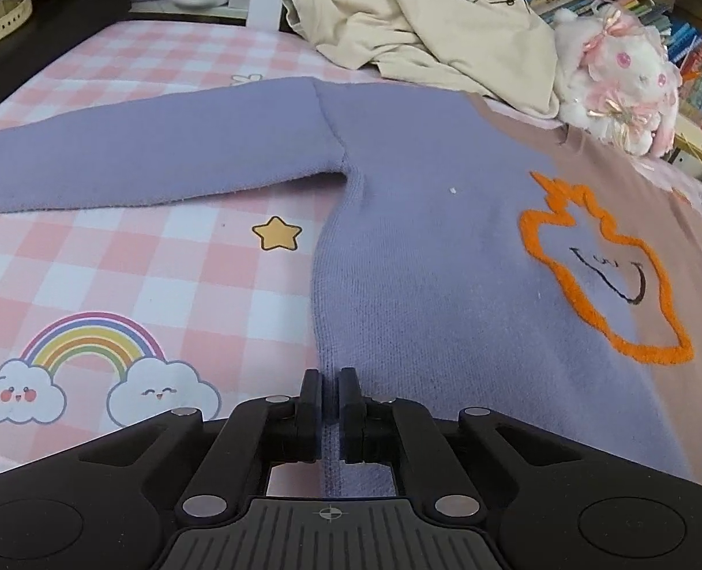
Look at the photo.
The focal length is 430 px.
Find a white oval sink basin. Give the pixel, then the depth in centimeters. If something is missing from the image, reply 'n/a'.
n/a
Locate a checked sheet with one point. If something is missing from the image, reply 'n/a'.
column 170, row 248
